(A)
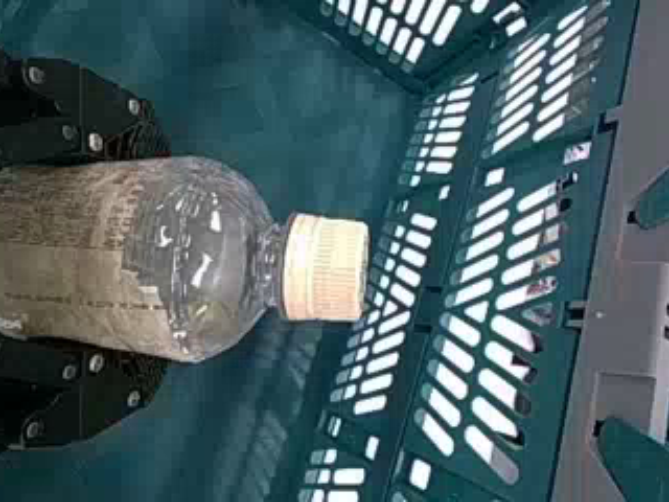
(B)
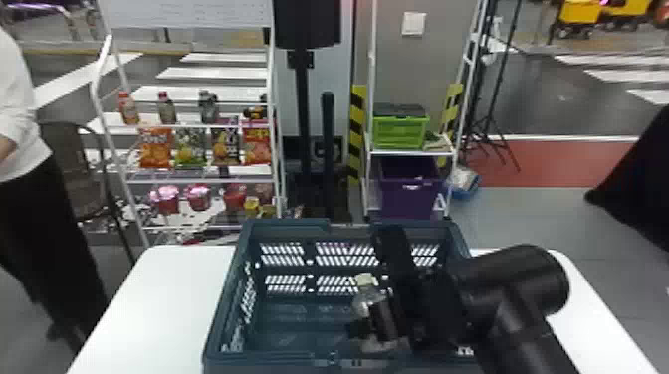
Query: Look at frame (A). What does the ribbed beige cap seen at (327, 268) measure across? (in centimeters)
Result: Roughly 2.5 cm.
